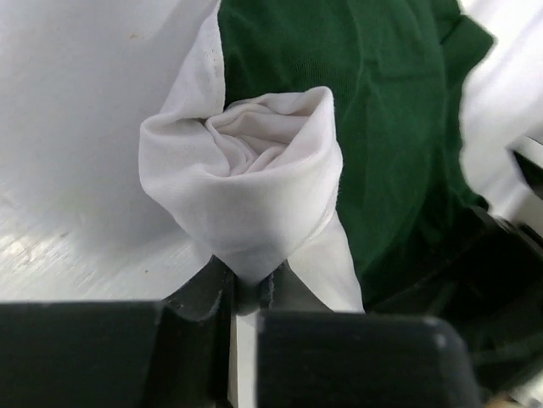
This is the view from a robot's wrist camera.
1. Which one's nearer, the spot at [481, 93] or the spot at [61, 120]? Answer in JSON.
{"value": "spot at [61, 120]"}
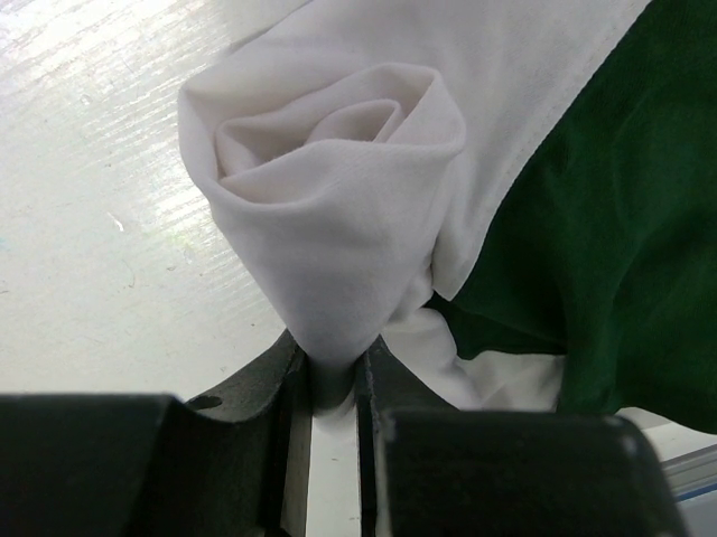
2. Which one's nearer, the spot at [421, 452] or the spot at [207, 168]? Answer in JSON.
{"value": "spot at [421, 452]"}
